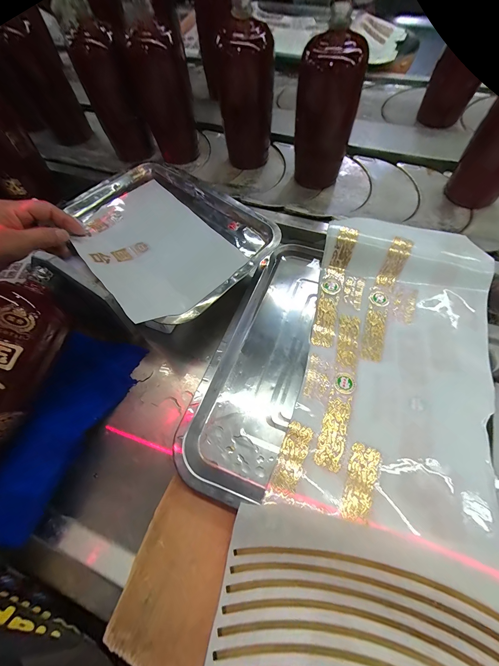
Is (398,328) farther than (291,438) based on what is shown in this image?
Yes

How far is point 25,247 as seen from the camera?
28.7 cm

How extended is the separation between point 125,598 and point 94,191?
19.55 inches

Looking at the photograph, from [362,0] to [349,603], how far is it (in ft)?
4.91

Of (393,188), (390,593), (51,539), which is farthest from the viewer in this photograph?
(393,188)

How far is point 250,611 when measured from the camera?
210mm

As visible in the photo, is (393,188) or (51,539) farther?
(393,188)

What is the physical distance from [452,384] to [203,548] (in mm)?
303

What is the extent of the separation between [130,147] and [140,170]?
5.17 inches

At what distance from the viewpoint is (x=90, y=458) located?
272 mm

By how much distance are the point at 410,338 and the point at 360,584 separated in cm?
25.3

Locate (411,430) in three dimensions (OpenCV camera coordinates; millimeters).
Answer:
(168, 101, 269)

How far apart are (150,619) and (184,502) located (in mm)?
81

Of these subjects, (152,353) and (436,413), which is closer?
(436,413)

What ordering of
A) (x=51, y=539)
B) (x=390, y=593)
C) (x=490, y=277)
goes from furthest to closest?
(x=490, y=277)
(x=51, y=539)
(x=390, y=593)

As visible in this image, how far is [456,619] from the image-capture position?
20.1cm

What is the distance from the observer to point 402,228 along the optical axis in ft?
1.23

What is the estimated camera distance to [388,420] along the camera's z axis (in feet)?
0.91

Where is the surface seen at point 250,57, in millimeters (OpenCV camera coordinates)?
(1, -372, 349)

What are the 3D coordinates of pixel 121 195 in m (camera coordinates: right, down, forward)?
(-0.204, -0.220, 0.414)

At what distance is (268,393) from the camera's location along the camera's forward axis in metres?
0.30

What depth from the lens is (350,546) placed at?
0.700 ft

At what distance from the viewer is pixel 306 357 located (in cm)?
32.1
